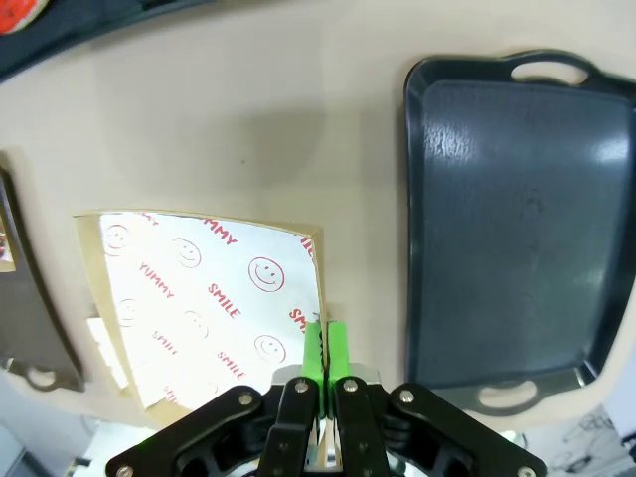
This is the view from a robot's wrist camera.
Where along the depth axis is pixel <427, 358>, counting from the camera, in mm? approx. 391mm
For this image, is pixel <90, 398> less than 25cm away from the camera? nope
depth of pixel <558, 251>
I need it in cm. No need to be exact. approx. 33cm
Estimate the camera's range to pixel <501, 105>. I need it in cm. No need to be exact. approx. 28cm
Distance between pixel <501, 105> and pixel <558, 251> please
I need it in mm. approx. 167mm
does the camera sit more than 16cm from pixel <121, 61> yep
